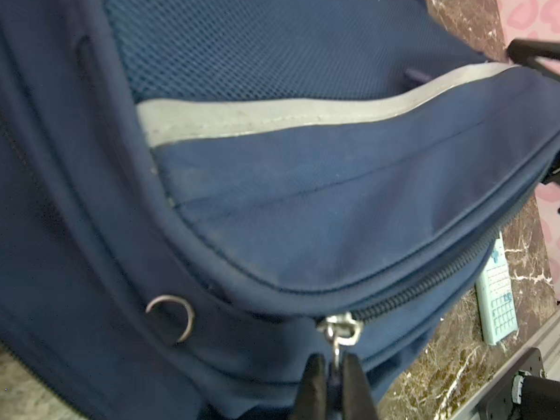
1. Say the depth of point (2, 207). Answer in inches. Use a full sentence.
The camera is separated from point (2, 207) by 5.0 inches.
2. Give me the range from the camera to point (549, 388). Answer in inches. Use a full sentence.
Point (549, 388) lies at roughly 14.2 inches from the camera.
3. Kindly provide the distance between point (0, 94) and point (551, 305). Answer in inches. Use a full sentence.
Going straight from point (0, 94) to point (551, 305) covers 30.3 inches.
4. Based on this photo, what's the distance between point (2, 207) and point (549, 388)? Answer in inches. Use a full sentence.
The actual distance between point (2, 207) and point (549, 388) is close to 21.3 inches.
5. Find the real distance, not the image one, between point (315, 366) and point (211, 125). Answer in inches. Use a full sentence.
The straight-line distance between point (315, 366) and point (211, 125) is 2.7 inches.
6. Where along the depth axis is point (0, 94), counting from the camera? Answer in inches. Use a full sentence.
The range from the camera to point (0, 94) is 3.9 inches.
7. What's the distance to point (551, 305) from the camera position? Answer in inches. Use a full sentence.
From where the picture was taken, point (551, 305) is about 21.1 inches away.
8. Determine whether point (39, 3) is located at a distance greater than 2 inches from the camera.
yes
